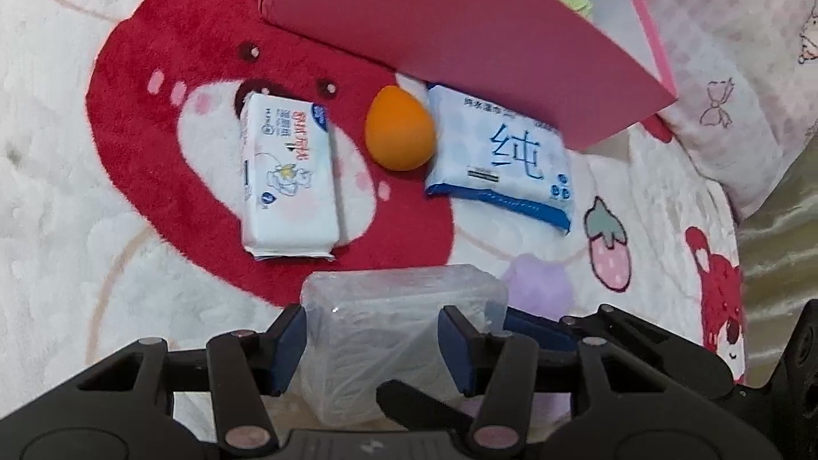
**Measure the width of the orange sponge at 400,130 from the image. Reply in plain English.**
Something like 0.044 m.

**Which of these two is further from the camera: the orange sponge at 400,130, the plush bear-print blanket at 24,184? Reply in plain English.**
I'd go with the orange sponge.

